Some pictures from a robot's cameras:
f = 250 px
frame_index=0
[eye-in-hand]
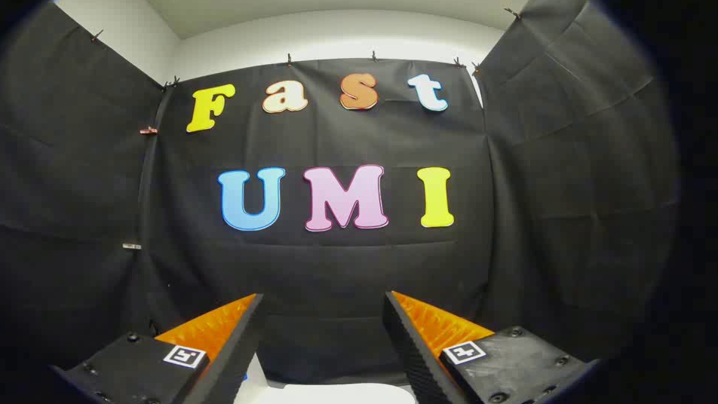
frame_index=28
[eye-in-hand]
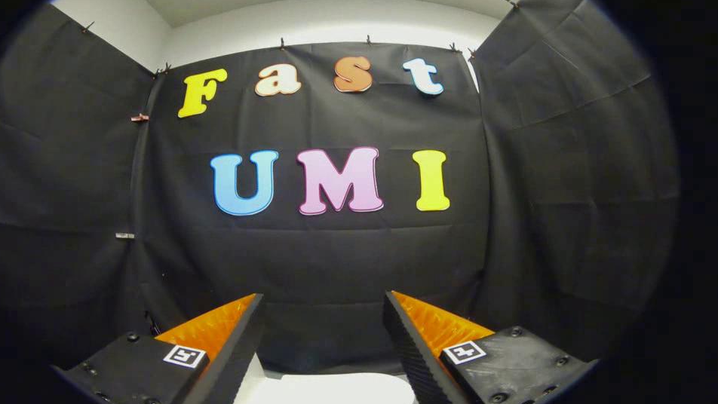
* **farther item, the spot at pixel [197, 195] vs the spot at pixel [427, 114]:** spot at pixel [427, 114]
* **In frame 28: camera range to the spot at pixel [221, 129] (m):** 1.1
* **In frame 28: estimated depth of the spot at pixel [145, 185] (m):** 0.9
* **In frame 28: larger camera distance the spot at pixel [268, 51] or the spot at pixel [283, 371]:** spot at pixel [268, 51]
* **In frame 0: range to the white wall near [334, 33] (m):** 1.6
